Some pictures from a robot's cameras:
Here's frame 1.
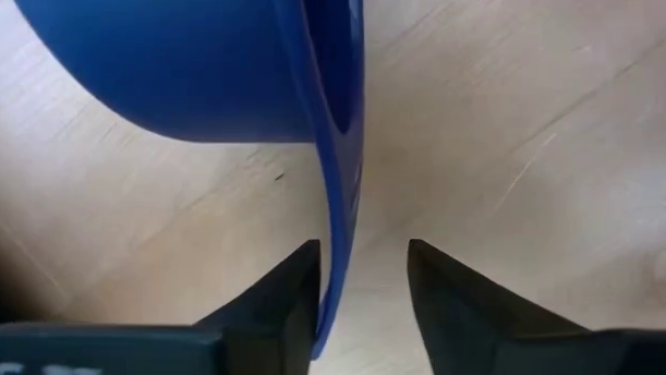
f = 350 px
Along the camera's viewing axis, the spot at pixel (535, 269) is 0.120 m out.
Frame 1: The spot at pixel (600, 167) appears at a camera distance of 0.111 m.
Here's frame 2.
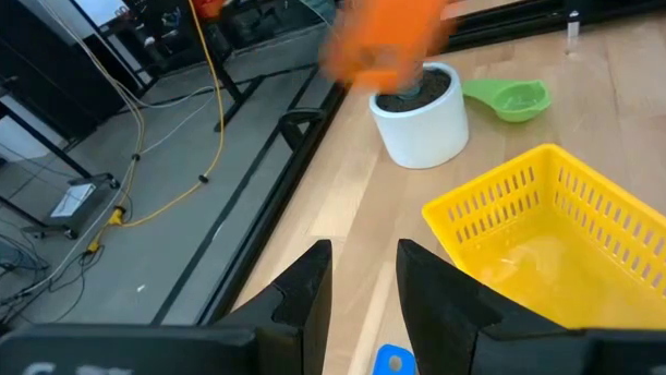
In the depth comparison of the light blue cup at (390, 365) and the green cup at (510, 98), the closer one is the light blue cup.
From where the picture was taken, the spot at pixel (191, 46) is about 4.264 m away.
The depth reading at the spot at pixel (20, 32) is 3.352 m.
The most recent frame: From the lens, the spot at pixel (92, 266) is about 2.253 m away.
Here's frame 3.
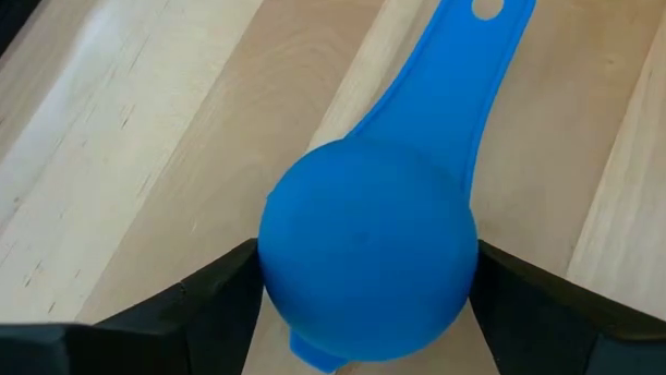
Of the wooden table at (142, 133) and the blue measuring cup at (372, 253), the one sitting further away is the wooden table.
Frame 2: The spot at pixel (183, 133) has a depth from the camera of 3.183 m.
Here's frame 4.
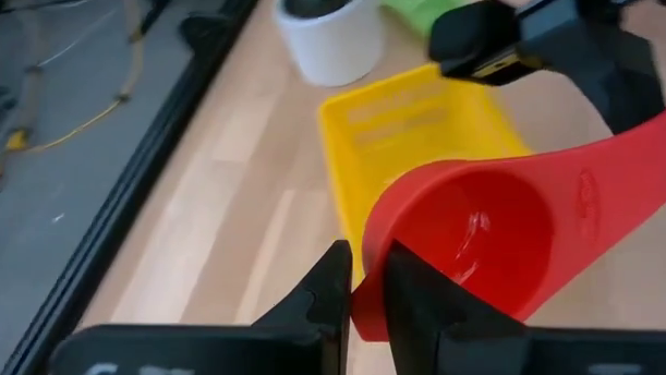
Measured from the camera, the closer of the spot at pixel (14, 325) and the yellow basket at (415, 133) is the yellow basket at (415, 133).
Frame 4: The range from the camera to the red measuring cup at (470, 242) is 0.125 m.
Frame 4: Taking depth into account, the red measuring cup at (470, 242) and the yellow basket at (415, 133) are 0.183 m apart.
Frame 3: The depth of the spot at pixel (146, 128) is 0.137 m.
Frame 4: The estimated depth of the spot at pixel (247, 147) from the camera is 0.352 m.
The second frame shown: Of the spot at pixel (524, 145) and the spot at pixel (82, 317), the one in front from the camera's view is the spot at pixel (524, 145).
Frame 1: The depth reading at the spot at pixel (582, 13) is 0.101 m.
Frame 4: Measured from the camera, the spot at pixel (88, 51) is 2.608 m away.
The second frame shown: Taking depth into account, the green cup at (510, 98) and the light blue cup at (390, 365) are 0.306 m apart.
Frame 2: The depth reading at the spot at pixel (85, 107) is 3.855 m.
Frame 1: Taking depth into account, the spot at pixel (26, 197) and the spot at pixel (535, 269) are 0.175 m apart.
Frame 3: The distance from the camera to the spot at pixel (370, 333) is 0.087 m.
